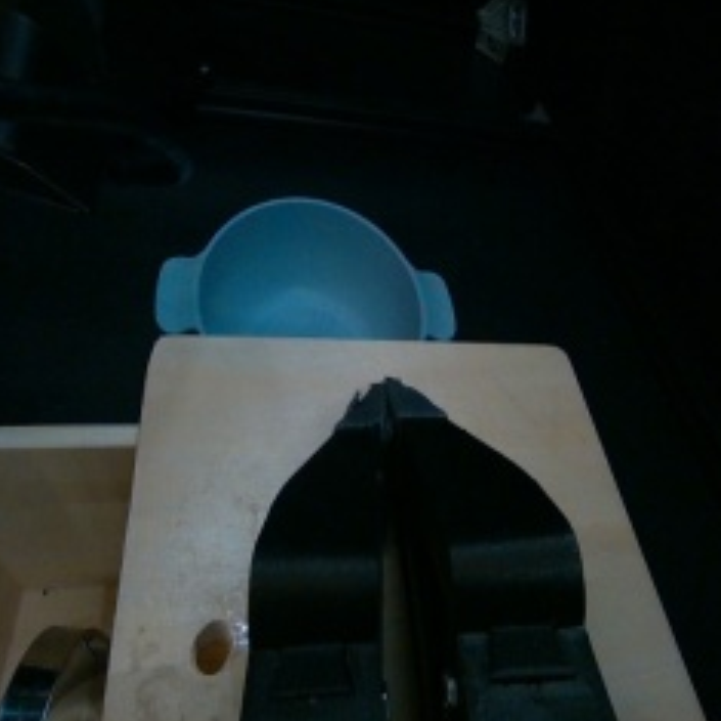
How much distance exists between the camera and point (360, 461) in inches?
3.86

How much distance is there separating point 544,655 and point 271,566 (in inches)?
1.64

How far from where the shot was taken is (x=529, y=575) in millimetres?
72

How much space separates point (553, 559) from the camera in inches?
2.85

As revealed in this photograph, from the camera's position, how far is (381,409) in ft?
0.399

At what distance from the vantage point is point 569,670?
0.226 feet

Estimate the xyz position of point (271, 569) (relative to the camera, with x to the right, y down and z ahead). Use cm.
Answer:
(-1.3, 2.4, 7.3)

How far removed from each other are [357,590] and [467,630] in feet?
0.057

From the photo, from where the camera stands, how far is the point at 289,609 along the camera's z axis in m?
0.072

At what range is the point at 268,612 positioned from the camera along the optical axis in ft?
0.236

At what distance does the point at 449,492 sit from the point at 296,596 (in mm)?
31

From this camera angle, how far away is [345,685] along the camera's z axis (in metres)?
0.069

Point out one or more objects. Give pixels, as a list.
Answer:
- wooden box (246,486)

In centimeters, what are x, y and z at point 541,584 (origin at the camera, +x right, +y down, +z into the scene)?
(2.7, 2.5, 7.1)
